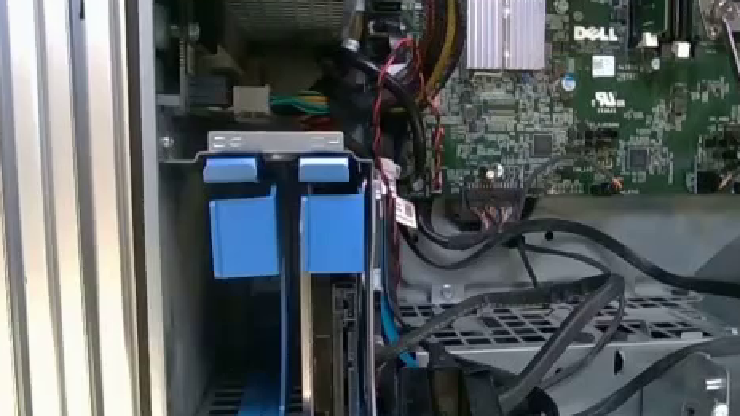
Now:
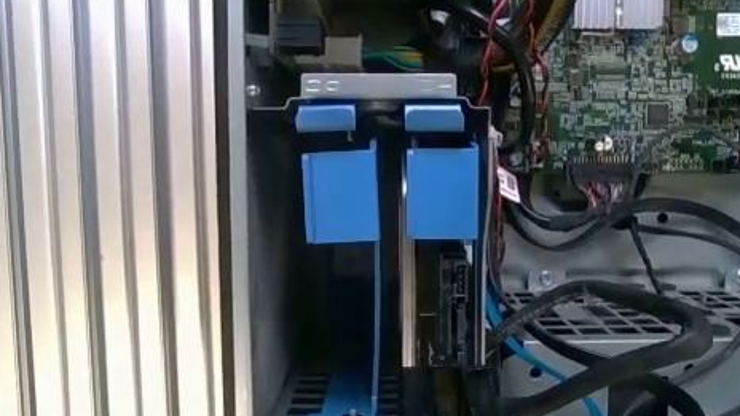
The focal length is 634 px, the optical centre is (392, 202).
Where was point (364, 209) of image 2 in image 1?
[265, 248]
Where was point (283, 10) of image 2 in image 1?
[193, 70]
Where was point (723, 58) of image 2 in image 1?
[598, 95]
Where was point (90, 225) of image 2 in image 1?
[13, 249]
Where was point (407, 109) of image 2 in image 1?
[301, 161]
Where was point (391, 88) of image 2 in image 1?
[287, 144]
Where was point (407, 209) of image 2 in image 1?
[303, 247]
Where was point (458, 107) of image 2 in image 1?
[345, 160]
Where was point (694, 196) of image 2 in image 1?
[575, 216]
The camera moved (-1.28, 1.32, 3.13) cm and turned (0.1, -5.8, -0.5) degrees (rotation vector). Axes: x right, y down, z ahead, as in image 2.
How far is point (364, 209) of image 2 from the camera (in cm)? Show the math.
In image 1: (265, 248)
Lens distortion: small
Corrected for the turn = (265, 248) rotated by (-0.1, 5.8, 0.5) degrees = (330, 248)
Parallax in y = 248 - 209 = 39 px
Pixels from centre = 248 - 202 = 46 px
Depth = (focal length · move down - pixels from centre · move ahead) / parallax = (634 · 1.32 - 46 · 3.13) / 39 = (836.88 - 143.98) / 39 = 692.9 / 39 = 17.8 cm
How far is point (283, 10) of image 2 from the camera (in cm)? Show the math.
In image 1: (193, 70)
Lens distortion: small
Corrected for the turn = (193, 70) rotated by (-0.1, 5.8, 0.5) degrees = (263, 73)
Parallax in y = 73 - 10 = 63 px
Pixels from centre = 73 - 202 = -129 px
Depth = (focal length · move down - pixels from centre · move ahead) / parallax = (634 · 1.32 - (-129) · 3.13) / 63 = (836.88 - (-403.77)) / 63 = 1240.65 / 63 = 19.7 cm
